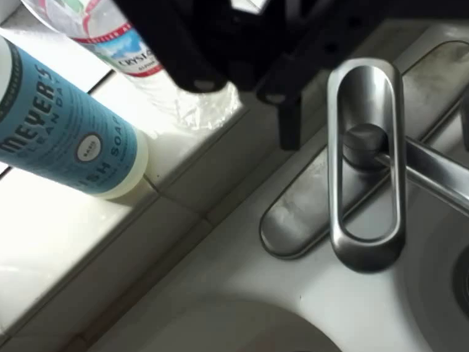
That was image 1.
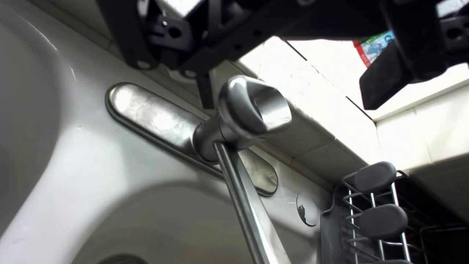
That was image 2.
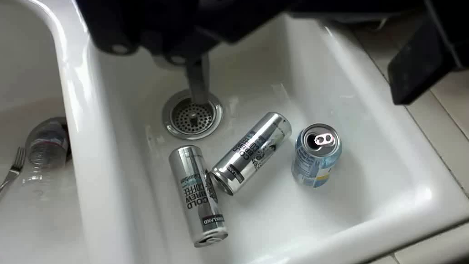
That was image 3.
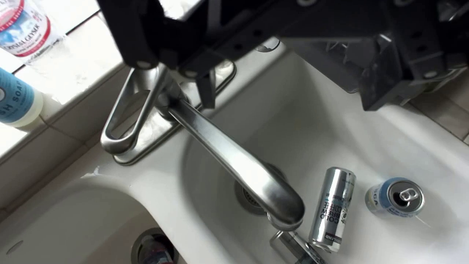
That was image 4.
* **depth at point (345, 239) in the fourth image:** 15.2 inches
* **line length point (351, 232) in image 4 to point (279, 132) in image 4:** 7.3 inches
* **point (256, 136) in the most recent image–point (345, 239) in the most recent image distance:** 7.9 inches
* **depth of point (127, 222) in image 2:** 8.3 inches
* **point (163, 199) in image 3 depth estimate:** 16.0 inches
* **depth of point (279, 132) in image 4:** 17.8 inches
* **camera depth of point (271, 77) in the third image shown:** 19.1 inches
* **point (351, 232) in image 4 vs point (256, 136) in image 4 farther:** Point (256, 136) in image 4
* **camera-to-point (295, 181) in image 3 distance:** 16.6 inches
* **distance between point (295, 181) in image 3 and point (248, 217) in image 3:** 3.0 inches
